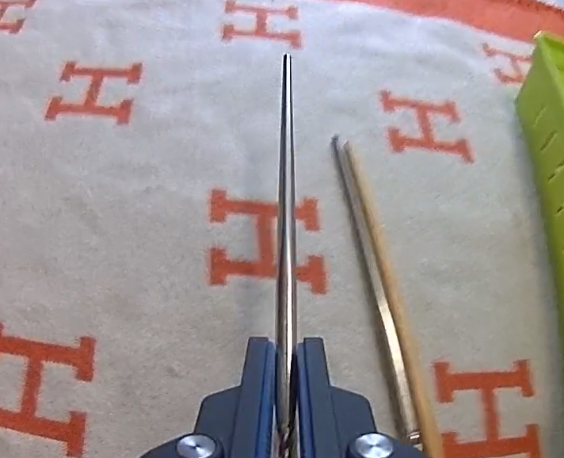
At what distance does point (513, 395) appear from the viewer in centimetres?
17.6

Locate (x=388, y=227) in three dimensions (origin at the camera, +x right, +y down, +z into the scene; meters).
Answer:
(0.047, -0.001, 0.210)

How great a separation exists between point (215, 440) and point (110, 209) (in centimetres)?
14.1

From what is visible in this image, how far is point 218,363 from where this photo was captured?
6.71 inches

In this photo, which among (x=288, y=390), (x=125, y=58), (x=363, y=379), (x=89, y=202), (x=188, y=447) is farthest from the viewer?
(x=125, y=58)

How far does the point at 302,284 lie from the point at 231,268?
29mm

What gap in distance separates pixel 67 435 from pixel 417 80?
0.822 feet

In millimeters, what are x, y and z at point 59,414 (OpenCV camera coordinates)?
(-79, 66, 151)

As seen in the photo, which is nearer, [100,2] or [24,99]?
[24,99]

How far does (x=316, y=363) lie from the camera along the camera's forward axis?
10.9 cm

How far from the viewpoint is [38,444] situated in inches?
5.67

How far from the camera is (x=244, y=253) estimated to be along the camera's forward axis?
0.195 meters

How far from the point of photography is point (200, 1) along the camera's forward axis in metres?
0.281

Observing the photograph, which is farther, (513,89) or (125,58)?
(513,89)

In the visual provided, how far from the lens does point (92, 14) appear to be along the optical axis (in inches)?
10.42

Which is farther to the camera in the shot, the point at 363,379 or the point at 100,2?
the point at 100,2

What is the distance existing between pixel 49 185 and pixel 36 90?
0.066 m

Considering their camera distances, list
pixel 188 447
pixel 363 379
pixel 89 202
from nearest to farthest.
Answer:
pixel 188 447, pixel 363 379, pixel 89 202

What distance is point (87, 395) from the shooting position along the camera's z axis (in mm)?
157

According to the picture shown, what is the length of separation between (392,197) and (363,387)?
9.0cm

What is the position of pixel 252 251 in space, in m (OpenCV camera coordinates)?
(-0.012, 0.009, 0.196)

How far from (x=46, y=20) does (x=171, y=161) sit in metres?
0.146

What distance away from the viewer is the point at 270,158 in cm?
22.2
